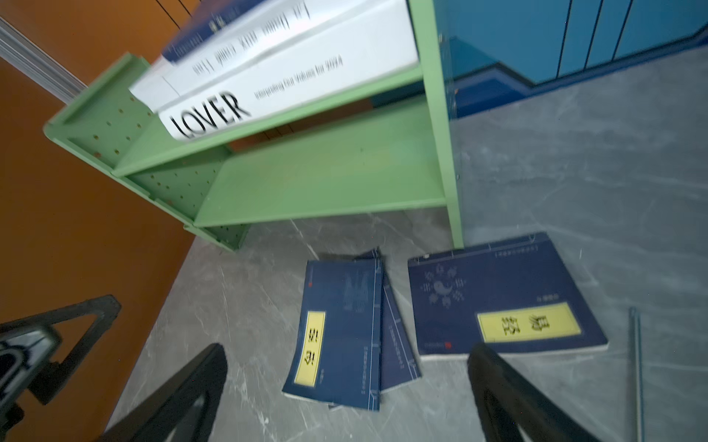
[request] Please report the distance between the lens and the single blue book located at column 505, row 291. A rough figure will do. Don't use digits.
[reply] three hundred seven millimetres
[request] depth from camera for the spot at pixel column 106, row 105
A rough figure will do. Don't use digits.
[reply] four hundred two millimetres
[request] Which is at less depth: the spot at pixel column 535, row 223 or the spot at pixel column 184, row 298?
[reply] the spot at pixel column 535, row 223
